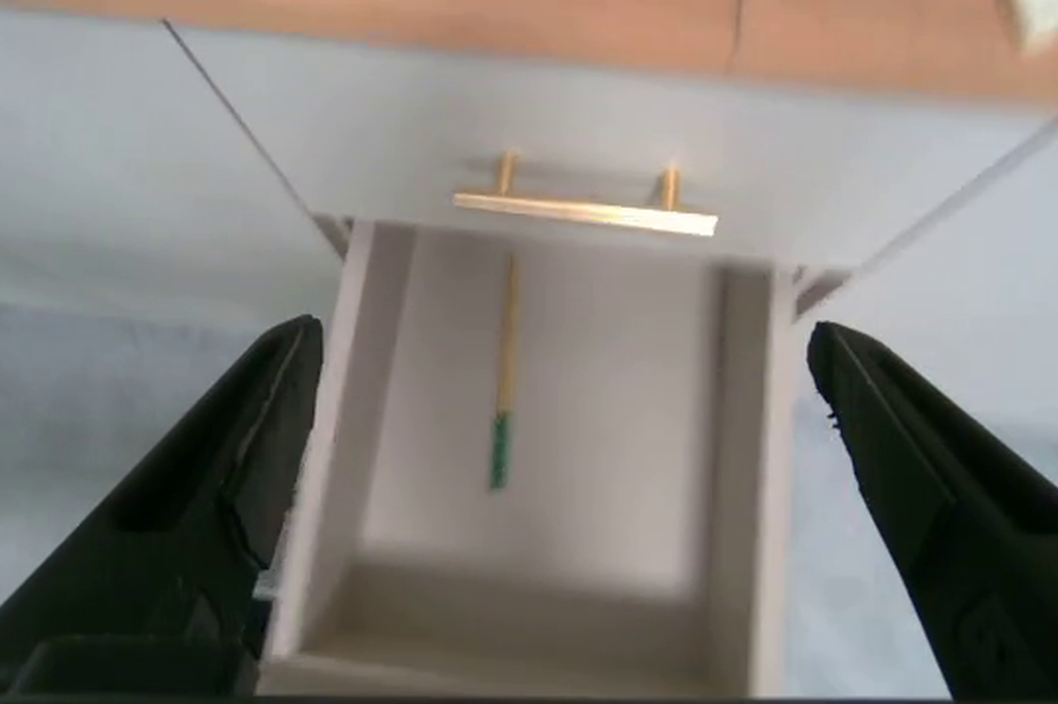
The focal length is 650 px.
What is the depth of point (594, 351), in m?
0.627
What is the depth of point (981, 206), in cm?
37.4
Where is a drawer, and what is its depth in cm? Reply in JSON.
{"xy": [817, 169], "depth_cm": 34.9}
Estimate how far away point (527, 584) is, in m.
0.593
